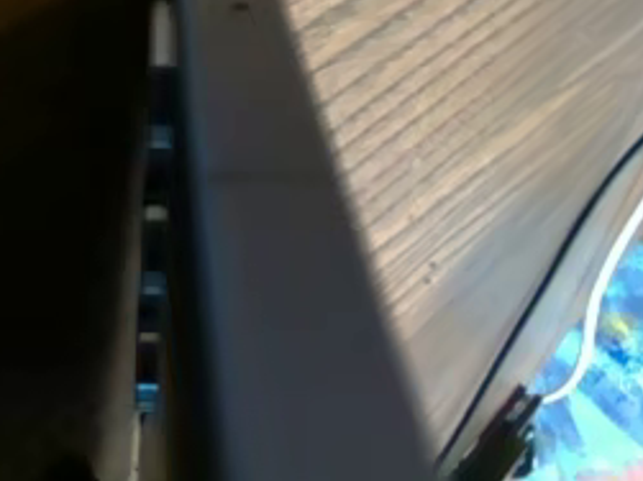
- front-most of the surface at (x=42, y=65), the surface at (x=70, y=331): The surface at (x=42, y=65).
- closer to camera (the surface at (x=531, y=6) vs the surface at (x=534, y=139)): The surface at (x=531, y=6).
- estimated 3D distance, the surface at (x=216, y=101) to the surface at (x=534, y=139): 22 centimeters.
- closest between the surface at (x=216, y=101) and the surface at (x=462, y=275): The surface at (x=216, y=101).
